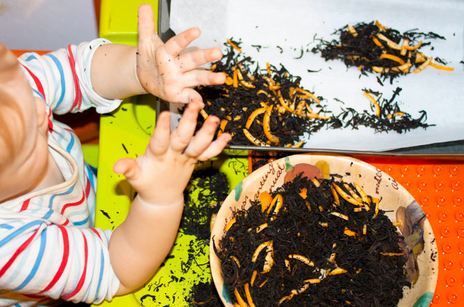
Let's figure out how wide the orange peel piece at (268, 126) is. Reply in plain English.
0.3 inches, roughly.
